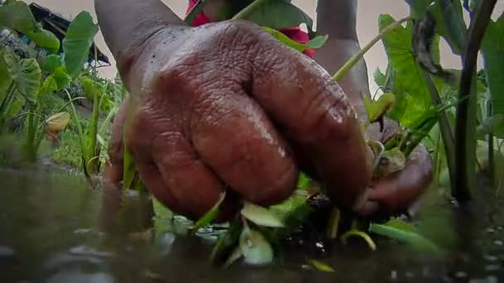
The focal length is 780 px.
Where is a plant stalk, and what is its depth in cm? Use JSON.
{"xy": [443, 128], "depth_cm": 91.3}
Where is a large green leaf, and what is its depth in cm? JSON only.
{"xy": [406, 70], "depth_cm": 116.8}
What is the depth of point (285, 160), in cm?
54.9
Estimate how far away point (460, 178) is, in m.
0.882
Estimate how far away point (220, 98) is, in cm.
54.8
